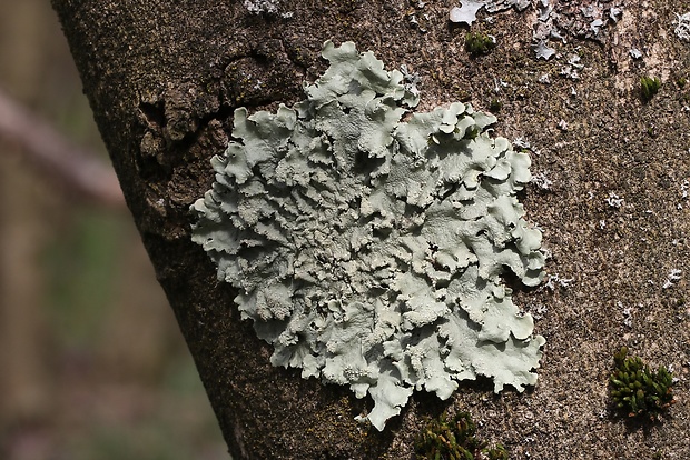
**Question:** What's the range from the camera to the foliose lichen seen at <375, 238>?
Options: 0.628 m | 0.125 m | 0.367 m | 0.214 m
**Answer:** 0.214 m

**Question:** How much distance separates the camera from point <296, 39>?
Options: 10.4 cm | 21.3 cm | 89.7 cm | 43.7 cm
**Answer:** 21.3 cm

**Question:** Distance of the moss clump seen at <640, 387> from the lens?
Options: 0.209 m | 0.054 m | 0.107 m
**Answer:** 0.209 m

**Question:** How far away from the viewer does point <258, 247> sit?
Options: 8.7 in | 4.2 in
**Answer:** 8.7 in

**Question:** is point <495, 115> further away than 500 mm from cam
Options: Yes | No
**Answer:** No

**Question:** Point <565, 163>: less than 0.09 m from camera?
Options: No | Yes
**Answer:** No

